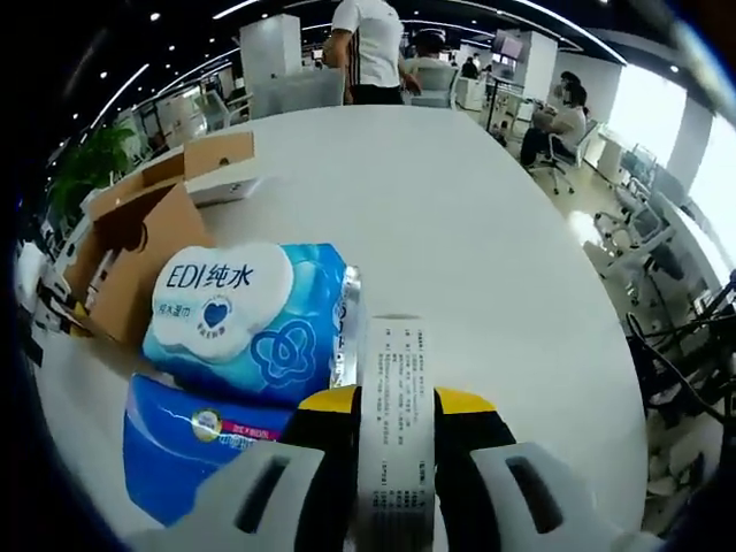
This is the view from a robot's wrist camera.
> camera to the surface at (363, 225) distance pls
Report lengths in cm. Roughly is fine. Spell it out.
Twenty-five centimetres
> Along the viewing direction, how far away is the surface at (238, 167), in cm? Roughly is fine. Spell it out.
Thirty-seven centimetres
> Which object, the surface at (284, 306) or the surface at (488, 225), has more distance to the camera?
The surface at (488, 225)
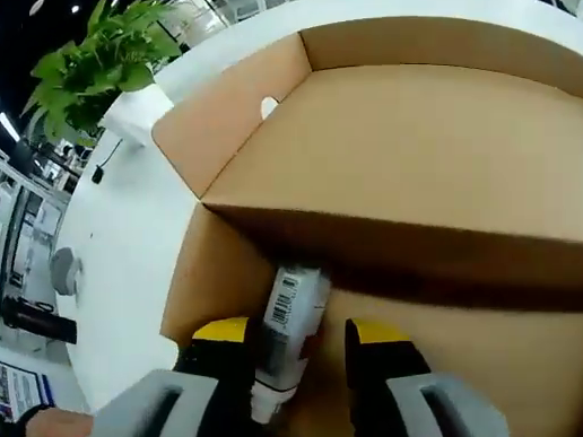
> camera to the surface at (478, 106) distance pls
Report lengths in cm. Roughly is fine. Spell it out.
Eight centimetres
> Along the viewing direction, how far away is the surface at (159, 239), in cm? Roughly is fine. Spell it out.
Twenty-seven centimetres
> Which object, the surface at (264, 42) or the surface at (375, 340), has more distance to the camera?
The surface at (264, 42)
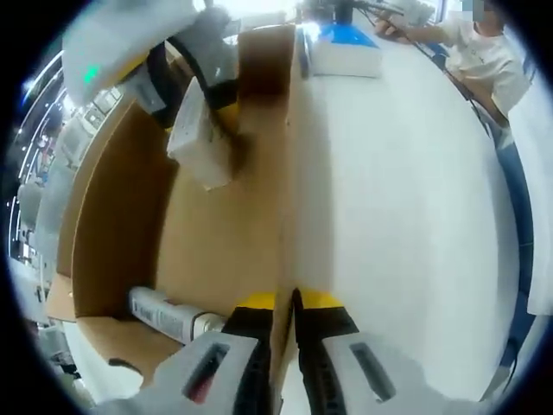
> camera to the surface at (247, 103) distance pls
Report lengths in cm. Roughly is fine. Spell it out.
Twenty centimetres
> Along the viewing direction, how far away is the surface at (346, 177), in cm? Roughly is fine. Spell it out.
Fifteen centimetres
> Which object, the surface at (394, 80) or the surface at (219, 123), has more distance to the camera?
The surface at (394, 80)
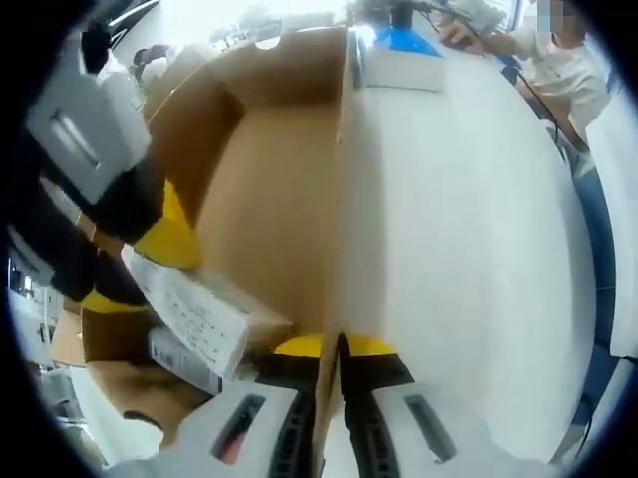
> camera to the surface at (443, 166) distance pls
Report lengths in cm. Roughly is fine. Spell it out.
Sixteen centimetres
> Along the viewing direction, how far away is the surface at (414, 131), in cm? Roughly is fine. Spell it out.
Eighteen centimetres
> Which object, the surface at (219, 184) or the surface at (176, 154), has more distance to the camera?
The surface at (219, 184)
